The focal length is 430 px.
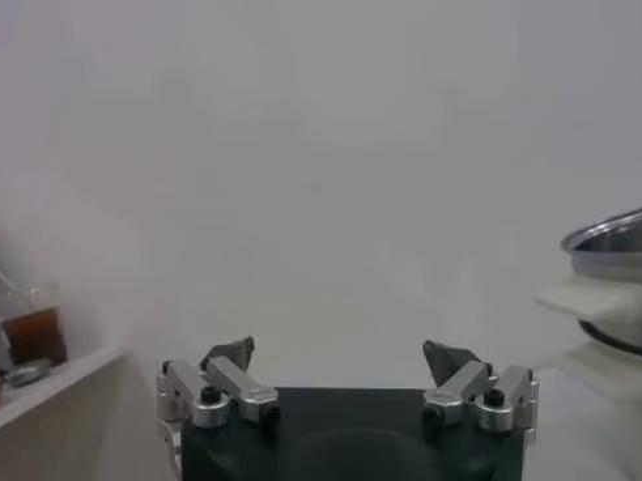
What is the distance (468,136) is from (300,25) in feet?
0.982

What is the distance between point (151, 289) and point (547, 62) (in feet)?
2.267

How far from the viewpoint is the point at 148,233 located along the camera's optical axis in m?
0.683

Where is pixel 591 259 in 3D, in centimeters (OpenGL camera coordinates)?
(21.2, -1.5, -33.4)

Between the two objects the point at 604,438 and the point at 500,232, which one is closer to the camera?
the point at 604,438

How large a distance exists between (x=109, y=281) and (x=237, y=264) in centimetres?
21.5

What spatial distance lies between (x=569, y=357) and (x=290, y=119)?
18.81 inches

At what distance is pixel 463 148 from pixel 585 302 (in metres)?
0.372

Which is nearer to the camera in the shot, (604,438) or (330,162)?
(604,438)

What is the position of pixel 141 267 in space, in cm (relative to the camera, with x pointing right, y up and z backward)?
(-28.7, -4.3, -68.9)

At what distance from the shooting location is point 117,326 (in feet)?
2.302

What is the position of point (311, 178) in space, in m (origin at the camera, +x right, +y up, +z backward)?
(-0.014, 0.094, -0.654)

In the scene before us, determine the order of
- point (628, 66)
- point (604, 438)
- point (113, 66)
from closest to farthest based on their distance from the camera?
point (604, 438), point (628, 66), point (113, 66)

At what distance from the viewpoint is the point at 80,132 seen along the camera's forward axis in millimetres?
678

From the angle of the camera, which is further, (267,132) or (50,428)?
(50,428)

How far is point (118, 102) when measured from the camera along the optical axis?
669 mm

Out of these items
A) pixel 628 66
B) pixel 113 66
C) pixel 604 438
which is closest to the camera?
pixel 604 438

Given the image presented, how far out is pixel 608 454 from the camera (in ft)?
1.399

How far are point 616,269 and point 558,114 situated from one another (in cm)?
39.2

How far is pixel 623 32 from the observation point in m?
0.602

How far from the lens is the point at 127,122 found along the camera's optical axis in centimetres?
67.0

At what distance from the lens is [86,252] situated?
694mm

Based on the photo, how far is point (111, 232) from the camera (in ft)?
2.255
